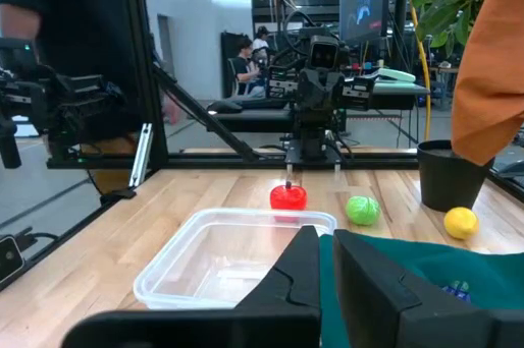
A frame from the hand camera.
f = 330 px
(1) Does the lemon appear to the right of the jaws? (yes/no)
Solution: Yes.
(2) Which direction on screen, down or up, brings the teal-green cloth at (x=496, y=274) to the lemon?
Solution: Up.
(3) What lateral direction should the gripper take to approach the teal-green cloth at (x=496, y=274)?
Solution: Right.
